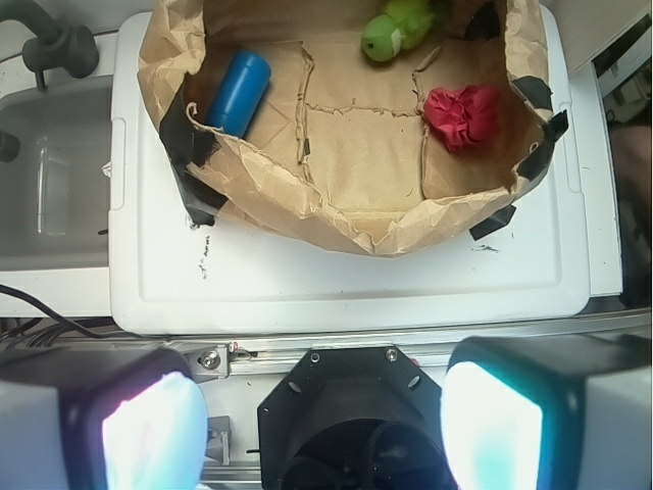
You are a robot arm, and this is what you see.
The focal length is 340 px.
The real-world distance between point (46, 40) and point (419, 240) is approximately 35.7 cm.
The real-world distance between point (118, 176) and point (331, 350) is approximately 23.9 cm.
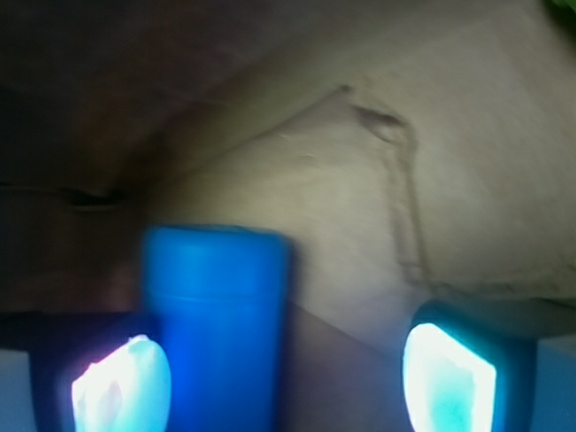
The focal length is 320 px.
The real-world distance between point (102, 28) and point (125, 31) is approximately 0.5 cm.
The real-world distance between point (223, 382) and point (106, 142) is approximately 7.2 cm.
